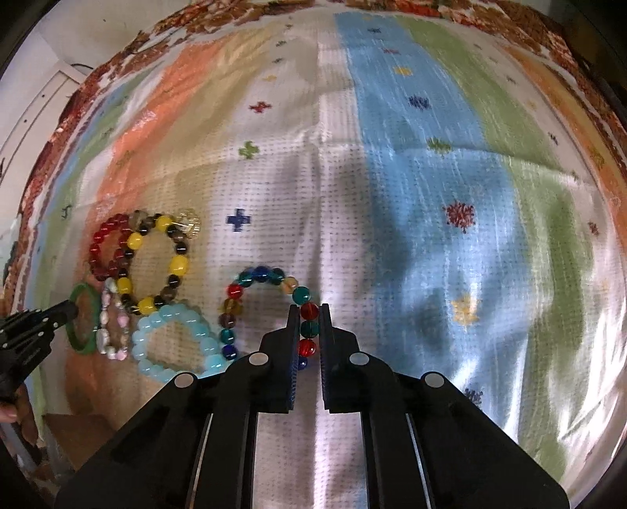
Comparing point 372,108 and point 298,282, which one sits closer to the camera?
point 298,282

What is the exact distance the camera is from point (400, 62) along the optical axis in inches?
7.55

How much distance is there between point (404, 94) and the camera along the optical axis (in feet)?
0.559

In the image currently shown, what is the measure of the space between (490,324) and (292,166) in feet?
0.542

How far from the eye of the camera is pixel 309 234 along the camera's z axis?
0.142 meters

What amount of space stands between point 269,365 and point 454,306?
4.22 inches

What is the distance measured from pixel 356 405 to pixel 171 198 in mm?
193

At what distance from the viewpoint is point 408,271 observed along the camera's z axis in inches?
5.04

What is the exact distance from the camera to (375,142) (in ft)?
0.506

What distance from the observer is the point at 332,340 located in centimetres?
8.7

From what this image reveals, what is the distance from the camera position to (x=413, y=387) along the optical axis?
0.064m

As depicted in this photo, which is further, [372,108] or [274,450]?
[372,108]

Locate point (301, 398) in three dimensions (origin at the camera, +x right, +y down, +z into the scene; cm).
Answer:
(-0.6, 7.6, 11.3)

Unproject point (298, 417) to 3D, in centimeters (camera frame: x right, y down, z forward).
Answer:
(-0.8, 8.7, 10.9)

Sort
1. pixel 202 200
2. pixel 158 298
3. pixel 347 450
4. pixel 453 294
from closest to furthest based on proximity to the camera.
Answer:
1. pixel 347 450
2. pixel 453 294
3. pixel 158 298
4. pixel 202 200

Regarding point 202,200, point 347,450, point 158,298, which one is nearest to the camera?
point 347,450

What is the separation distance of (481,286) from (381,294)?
0.213 feet

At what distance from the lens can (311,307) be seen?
0.123 m

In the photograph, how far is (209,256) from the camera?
0.148 metres

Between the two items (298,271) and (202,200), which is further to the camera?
(202,200)

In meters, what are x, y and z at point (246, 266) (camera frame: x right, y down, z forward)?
(-0.040, 0.006, 0.142)

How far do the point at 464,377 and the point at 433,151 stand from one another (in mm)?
151

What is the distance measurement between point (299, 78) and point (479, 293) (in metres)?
0.243
